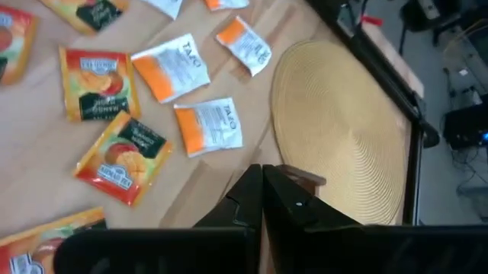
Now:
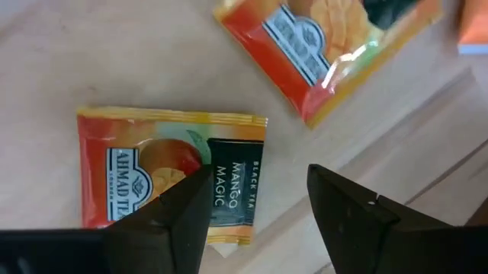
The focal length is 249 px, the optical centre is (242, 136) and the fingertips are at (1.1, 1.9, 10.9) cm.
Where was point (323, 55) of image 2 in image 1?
[128, 176]
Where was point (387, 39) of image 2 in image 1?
[157, 161]
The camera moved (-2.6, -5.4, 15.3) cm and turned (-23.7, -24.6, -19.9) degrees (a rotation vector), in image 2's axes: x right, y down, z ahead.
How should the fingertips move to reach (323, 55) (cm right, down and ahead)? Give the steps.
In image 1: (128, 176)
Lens distortion: small
With the camera's turn undone = (128, 176) rotated by (23.7, 24.6, 19.9) degrees = (251, 51)
Disparity in x = 251 - 323 = -72 px
Pixels from centre = 251 - 242 = 9 px
Depth = (focal length * move right - pixels from centre * move ahead) / disparity = (249 * (-2.6) - 9 * 15.3) / (-72) = (-647.4 - 137.7) / (-72) = -785.1 / (-72) = 10.9 cm
Right of the camera = (x - centre x) * depth / focal length = (323 - 242) * 10.9 / 249 = 3.5 cm
Down from the camera = (y - centre y) * depth / focal length = (55 - 136) * 10.9 / 249 = -3.5 cm
Offset = (right, down, depth) - fingertips = (3.5, -3.5, 10.9) - (1.1, 1.9, 10.9) = (2.4, -5.4, 0.0) cm
Between the fingers? no
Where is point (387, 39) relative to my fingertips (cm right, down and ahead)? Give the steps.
In image 1: (157, 161)
Lens distortion: small
With the camera's turn undone = (157, 161) rotated by (23.7, 24.6, 19.9) degrees = (280, 45)
Disparity in x = 280 - 387 = -107 px
Pixels from centre = 280 - 242 = 38 px
Depth = (focal length * move right - pixels from centre * move ahead) / disparity = (249 * (-2.6) - 38 * 15.3) / (-107) = (-647.4 - 581.4) / (-107) = -1228.8 / (-107) = 11.5 cm
Right of the camera = (x - centre x) * depth / focal length = (387 - 242) * 11.5 / 249 = 6.7 cm
Down from the camera = (y - centre y) * depth / focal length = (39 - 136) * 11.5 / 249 = -4.5 cm
Offset = (right, down, depth) - fingertips = (6.7, -4.5, 11.5) - (1.1, 1.9, 10.9) = (5.6, -6.4, 0.6) cm
Between the fingers? no
